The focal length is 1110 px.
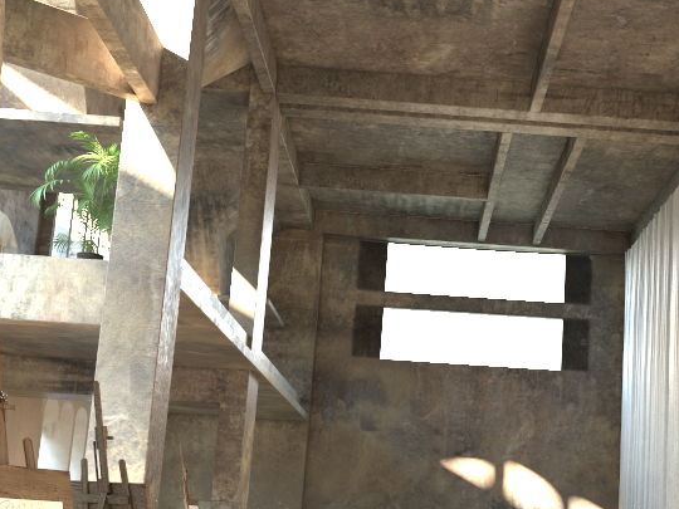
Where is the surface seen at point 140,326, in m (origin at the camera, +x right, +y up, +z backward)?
(-2.05, -0.75, -11.71)

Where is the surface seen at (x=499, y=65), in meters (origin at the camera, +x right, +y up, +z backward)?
(2.79, 3.27, -19.29)

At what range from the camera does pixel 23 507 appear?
483cm

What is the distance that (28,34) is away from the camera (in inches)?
455

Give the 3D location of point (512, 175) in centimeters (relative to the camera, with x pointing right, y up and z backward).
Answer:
(391, 179, -2491)

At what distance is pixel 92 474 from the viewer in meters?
11.4

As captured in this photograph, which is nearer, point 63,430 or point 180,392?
point 180,392

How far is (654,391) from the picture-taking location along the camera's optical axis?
916 inches

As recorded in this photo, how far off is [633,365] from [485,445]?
444 centimetres

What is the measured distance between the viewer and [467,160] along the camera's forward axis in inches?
954

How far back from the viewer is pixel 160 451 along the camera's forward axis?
470 inches

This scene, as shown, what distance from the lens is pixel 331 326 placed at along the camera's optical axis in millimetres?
28658

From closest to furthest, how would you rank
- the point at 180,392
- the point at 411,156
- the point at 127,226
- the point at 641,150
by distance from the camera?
the point at 127,226
the point at 180,392
the point at 641,150
the point at 411,156

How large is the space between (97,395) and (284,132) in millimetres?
16288

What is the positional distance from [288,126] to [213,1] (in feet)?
19.0

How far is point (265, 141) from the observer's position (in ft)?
65.2

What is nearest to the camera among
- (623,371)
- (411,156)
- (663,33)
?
(663,33)

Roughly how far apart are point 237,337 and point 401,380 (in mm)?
12262

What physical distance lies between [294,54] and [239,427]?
21.4ft

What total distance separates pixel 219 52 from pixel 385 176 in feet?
23.7

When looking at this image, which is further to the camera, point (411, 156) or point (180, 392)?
point (411, 156)

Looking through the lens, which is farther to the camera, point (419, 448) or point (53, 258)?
point (419, 448)

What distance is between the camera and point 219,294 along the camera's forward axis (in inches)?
1038
